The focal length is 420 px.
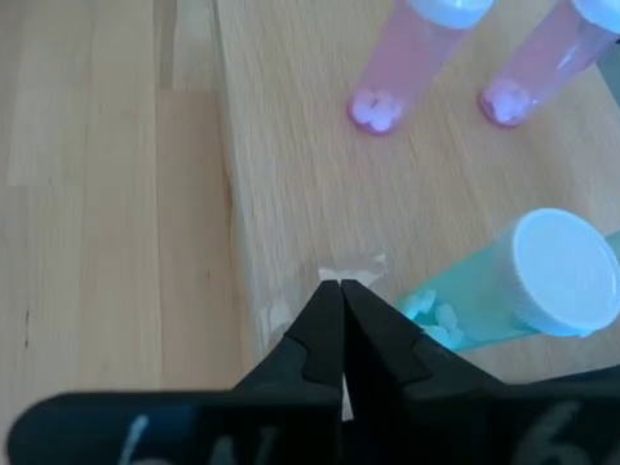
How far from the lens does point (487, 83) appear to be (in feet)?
0.637

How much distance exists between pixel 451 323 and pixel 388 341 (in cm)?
4.7

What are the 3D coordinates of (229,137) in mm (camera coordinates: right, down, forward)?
(-30, -35, 155)

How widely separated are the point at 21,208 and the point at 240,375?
17.7 cm

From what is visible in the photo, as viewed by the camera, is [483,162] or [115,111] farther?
[115,111]

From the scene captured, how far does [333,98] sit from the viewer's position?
0.170 meters

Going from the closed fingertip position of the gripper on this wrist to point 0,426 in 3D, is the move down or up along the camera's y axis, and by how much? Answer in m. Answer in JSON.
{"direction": "down", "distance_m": 0.087}

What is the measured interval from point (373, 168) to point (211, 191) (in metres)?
0.169

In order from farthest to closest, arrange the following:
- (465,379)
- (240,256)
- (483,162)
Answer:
(483,162) → (240,256) → (465,379)

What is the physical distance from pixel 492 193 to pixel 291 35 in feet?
0.353

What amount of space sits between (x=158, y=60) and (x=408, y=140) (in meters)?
0.251

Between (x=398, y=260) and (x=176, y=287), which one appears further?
(x=176, y=287)

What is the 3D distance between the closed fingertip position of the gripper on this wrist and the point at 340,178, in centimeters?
5.9

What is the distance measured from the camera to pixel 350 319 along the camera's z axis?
8.7 centimetres

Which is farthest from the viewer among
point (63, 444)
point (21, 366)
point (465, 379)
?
point (21, 366)

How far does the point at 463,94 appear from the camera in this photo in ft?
0.616

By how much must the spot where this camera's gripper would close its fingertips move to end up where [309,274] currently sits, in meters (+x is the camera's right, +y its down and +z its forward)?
(-0.010, -0.004, 0.029)

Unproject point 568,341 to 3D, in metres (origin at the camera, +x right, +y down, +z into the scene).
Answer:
(0.092, 0.039, 0.148)

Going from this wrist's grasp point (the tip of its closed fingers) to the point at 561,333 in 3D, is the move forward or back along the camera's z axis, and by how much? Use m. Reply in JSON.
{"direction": "back", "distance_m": 0.025}

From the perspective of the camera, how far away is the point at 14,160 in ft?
0.904

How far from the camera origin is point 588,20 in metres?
0.138

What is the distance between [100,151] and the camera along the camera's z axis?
292 millimetres

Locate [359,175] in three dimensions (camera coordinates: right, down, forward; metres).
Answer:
(0.019, -0.022, 0.158)

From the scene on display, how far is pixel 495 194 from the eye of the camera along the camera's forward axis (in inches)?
6.69

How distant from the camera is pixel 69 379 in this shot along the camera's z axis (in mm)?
237

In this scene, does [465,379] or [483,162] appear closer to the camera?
[465,379]

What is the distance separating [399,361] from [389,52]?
107 mm
